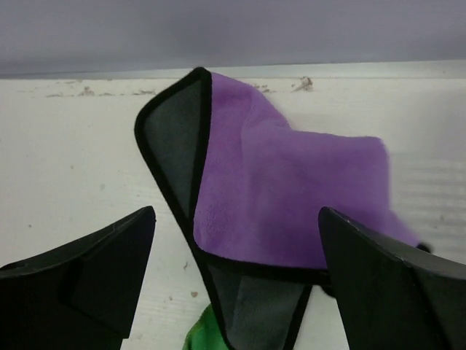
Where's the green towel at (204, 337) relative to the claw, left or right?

Left

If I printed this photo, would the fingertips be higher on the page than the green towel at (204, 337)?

Yes

